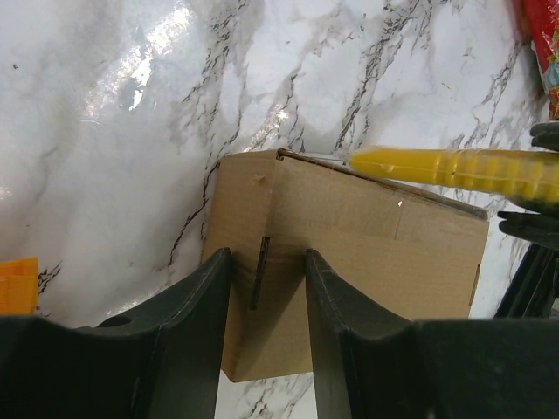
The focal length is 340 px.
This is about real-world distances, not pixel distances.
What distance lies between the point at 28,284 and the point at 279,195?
8.7 centimetres

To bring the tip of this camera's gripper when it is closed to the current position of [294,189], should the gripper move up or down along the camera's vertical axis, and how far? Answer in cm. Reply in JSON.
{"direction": "up", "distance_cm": 2.8}

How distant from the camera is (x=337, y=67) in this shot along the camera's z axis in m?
0.209

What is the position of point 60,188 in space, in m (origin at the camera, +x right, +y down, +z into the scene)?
(-0.090, -0.010, 0.139)

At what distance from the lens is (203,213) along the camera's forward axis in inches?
6.86

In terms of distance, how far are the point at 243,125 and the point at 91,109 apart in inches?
2.78

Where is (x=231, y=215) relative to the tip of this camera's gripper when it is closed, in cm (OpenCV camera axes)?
(-1.7, -1.8, 0.7)

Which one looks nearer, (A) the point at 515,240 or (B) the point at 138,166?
(B) the point at 138,166

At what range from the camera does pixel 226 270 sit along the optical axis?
129 mm

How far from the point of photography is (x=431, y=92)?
0.863 feet

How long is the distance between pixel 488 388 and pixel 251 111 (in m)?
0.170

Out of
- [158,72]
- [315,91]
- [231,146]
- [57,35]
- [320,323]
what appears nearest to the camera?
[320,323]

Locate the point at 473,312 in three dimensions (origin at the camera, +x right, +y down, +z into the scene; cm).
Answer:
(20.0, 10.4, 35.4)

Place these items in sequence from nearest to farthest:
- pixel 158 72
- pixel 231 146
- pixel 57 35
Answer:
pixel 57 35
pixel 158 72
pixel 231 146

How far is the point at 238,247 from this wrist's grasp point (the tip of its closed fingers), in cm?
1.3

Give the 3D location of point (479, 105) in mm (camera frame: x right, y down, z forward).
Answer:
(177, -97, 303)

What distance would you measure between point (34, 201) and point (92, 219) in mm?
22

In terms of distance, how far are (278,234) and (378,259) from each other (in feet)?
0.207

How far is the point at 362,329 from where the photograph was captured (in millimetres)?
66

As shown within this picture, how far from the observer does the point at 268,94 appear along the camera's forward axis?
18.5 cm

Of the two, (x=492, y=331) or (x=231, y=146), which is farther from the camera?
(x=231, y=146)

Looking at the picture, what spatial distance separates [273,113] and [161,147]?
65 millimetres

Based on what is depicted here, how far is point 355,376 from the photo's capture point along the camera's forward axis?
0.177 feet

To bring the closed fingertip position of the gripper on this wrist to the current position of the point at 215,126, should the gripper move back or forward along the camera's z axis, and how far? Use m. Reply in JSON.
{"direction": "forward", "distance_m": 0.022}

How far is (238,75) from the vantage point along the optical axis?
17.4 centimetres

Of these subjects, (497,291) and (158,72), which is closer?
(158,72)

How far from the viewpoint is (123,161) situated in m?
0.150
